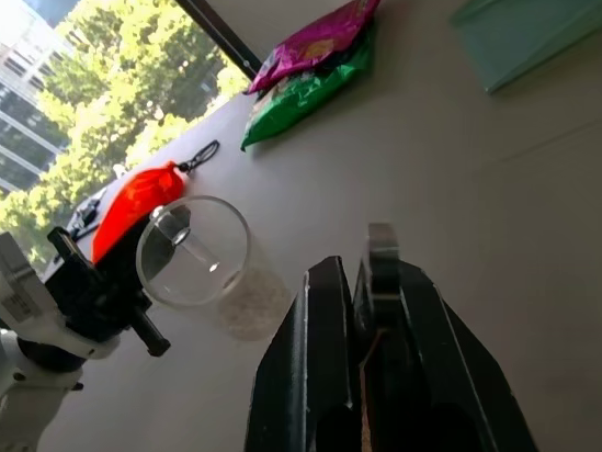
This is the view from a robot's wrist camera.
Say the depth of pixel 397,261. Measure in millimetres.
66mm
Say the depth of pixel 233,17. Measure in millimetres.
814mm
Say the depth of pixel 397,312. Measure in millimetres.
65mm
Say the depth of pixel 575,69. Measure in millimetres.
319mm
